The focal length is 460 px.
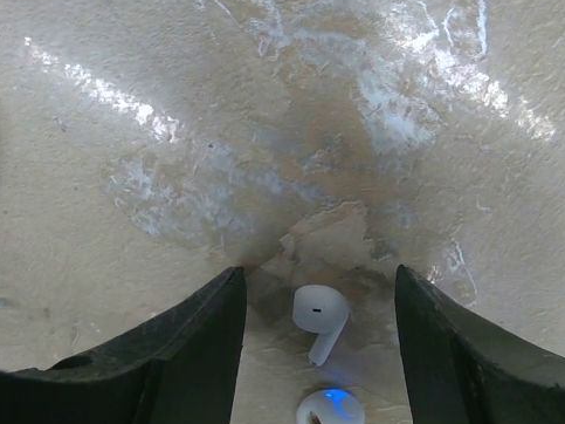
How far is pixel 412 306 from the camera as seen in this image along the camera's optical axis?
11.5cm

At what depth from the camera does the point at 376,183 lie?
13.9 cm

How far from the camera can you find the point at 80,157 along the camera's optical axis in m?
0.145

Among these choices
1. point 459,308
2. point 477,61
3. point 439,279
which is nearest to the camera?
point 459,308

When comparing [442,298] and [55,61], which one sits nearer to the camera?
[442,298]

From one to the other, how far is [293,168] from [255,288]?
43 millimetres

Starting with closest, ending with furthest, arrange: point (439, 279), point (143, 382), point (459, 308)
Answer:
point (143, 382) → point (459, 308) → point (439, 279)

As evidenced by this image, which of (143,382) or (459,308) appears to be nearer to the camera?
(143,382)

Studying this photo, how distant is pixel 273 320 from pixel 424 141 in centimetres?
7.7

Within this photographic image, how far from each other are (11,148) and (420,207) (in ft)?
0.414

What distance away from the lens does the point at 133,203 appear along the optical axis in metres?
0.148

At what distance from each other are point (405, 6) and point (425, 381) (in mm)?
96

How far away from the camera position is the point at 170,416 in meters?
0.076

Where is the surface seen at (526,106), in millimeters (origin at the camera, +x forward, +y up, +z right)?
(127, 31, 70)

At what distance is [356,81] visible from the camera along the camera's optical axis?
0.426 feet

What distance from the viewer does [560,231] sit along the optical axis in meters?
0.138

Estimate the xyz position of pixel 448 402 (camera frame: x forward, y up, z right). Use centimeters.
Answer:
(8.1, -3.5, 3.0)

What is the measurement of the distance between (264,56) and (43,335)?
0.406 feet

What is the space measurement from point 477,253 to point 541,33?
6.7cm

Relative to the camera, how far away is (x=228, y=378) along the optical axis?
4.72 inches

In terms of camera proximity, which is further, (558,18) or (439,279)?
(439,279)

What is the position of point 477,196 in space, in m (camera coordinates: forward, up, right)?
(0.137, 0.005, 0.060)

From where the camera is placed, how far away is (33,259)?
0.520ft
